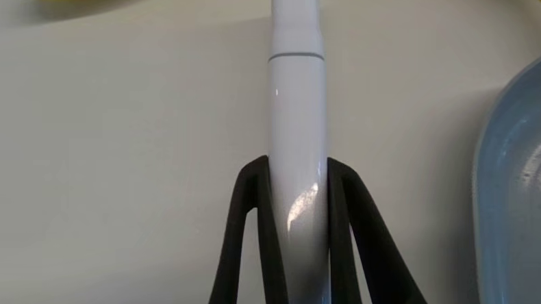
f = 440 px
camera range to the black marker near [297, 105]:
4.7 in
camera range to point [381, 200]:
5.9 in
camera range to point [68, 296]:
6.0 in
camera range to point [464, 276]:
5.6 in
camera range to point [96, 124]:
6.6 in
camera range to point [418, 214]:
5.9 in
